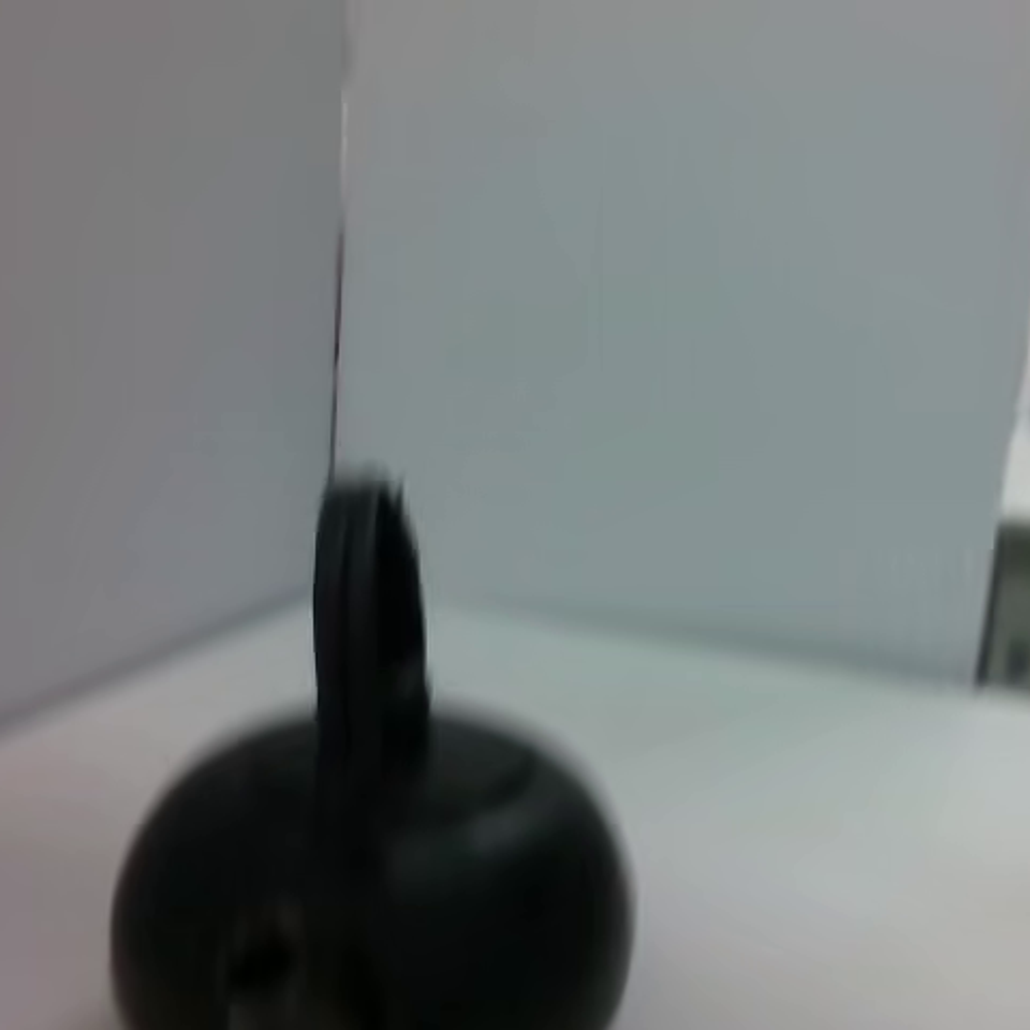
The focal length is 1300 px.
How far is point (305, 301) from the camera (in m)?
0.765
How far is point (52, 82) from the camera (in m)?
0.549
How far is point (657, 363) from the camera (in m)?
0.751
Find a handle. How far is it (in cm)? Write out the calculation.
Pixel: (370, 606)
Edge pixels: (365, 477), (375, 814)
Span in the image = √((375 − 365)² + (814 − 477)²) = 337 px
Physical span ≈ 8.3 cm
Depth = focal length × physical span ÷ span in the image = 1300 × 8.3 ÷ 337 = 32.0 cm
